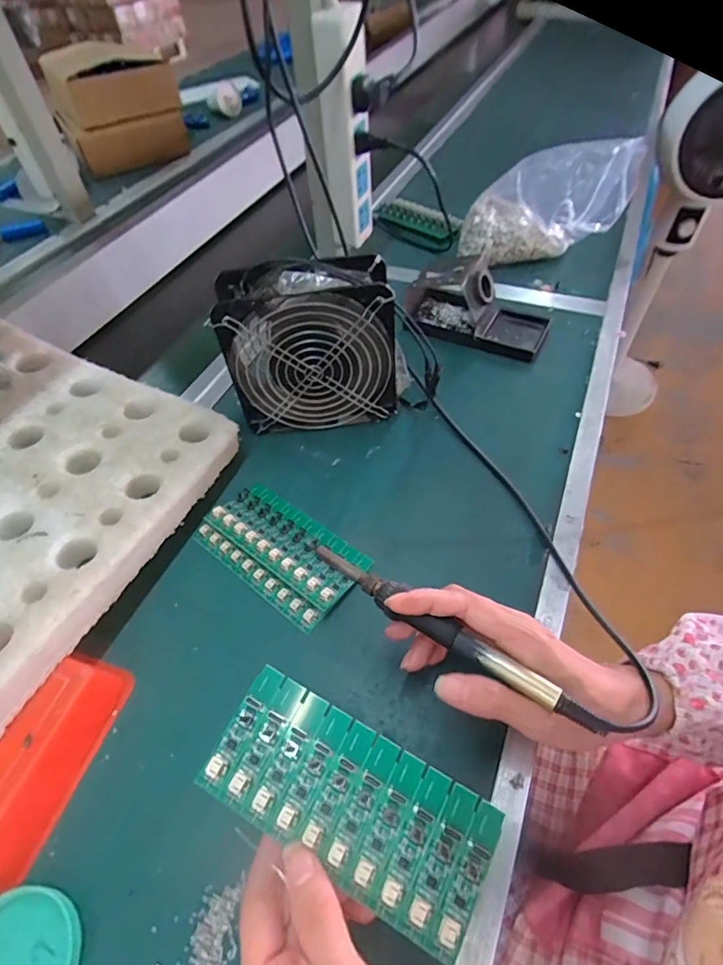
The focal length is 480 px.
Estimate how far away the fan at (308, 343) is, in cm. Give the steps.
Edge pixels: (209, 323), (395, 323)
True span ~ 17.3 cm
Span in the image = 395 - 209 = 186 px
Depth = focal length * true span / span in the image = 480 * 17.3 / 186 = 44.6 cm
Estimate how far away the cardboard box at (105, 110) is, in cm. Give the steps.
Edge pixels: (91, 41), (124, 173)
True span ~ 26.7 cm
Span in the image = sqrt((124 - 91)**2 + (173 - 41)**2) = 136 px
Depth = focal length * true span / span in the image = 480 * 26.7 / 136 = 94.2 cm
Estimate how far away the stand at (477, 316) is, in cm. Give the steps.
Edge pixels: (408, 288), (549, 326)
True span ~ 16.8 cm
Span in the image = sqrt((549 - 408)**2 + (326 - 288)**2) = 146 px
Depth = focal length * true span / span in the image = 480 * 16.8 / 146 = 55.2 cm
